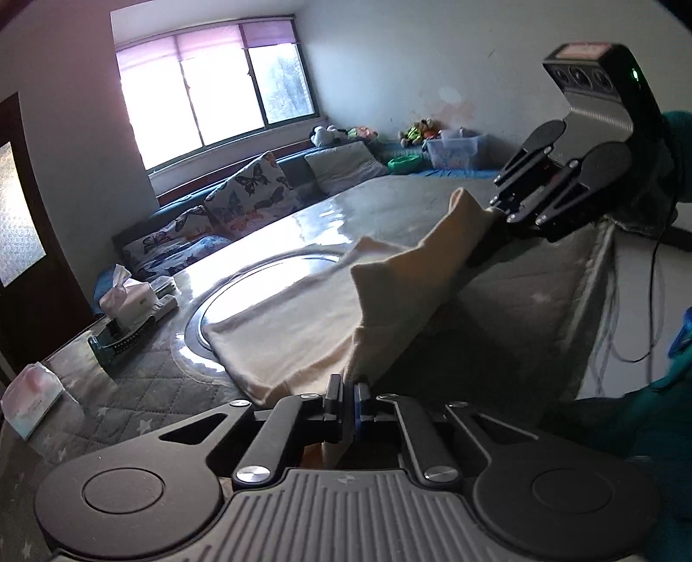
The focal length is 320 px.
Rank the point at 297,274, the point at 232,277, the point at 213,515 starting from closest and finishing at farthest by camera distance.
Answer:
the point at 213,515, the point at 297,274, the point at 232,277

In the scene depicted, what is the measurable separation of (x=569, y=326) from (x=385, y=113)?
115.61 inches

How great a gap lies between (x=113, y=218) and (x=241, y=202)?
3.012ft

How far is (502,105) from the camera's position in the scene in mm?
1763

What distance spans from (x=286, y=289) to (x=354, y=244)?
0.495 ft

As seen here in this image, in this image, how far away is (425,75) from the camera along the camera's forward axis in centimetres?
205.2

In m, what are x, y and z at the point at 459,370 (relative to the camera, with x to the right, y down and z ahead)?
(0.093, 0.055, 0.251)

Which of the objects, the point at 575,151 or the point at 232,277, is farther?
the point at 232,277

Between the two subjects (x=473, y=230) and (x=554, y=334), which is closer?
(x=473, y=230)

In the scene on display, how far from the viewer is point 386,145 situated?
2.62 meters

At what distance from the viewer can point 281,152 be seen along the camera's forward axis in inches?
105.80

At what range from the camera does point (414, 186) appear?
2.538 feet

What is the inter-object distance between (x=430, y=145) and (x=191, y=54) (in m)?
2.42

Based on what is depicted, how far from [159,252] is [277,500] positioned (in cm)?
202.8

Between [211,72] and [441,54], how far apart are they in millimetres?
2114

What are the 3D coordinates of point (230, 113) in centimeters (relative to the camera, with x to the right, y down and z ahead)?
(-114.6, -187.6, 260.0)

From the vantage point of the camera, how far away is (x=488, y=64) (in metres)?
1.62

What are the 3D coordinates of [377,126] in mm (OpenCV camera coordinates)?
(290, -1708, 2738)

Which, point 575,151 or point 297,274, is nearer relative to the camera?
point 575,151

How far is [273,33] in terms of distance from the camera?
244.8 cm

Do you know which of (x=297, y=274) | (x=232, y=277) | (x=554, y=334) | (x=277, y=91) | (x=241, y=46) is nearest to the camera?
(x=554, y=334)

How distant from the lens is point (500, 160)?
2045 millimetres

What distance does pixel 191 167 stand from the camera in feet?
7.91
